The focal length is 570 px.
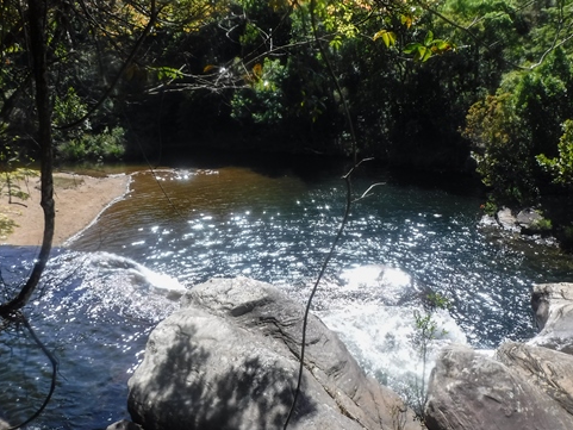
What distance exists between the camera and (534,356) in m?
7.25

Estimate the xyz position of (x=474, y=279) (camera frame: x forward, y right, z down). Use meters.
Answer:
(11.67, 3.90, 1.33)

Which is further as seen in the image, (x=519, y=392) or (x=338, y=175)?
(x=338, y=175)

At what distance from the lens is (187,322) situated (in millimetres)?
7026

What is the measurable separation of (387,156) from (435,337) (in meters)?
12.6

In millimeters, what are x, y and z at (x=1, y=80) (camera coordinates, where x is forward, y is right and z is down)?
(4818, -2421, -1145)

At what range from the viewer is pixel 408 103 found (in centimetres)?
2091

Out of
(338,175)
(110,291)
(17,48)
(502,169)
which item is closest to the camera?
(17,48)

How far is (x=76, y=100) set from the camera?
6.95m

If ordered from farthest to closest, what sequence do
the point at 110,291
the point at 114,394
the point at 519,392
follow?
the point at 110,291, the point at 114,394, the point at 519,392

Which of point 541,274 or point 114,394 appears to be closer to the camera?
point 114,394

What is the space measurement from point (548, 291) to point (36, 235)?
11773 millimetres

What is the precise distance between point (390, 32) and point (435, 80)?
18134 mm

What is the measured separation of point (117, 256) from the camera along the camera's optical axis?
1204 centimetres

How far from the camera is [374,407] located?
6.64 m

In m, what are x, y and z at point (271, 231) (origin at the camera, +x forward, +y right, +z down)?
(14.39, -0.39, 0.42)

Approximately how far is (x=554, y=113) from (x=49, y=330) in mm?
13317

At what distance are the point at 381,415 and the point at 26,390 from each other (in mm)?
4583

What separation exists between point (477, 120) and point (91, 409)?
1336 cm

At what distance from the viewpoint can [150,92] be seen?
3.98 m

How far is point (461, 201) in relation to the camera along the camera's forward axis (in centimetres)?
1672

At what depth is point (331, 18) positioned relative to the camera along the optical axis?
4131 millimetres

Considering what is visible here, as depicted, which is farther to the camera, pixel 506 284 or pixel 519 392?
pixel 506 284
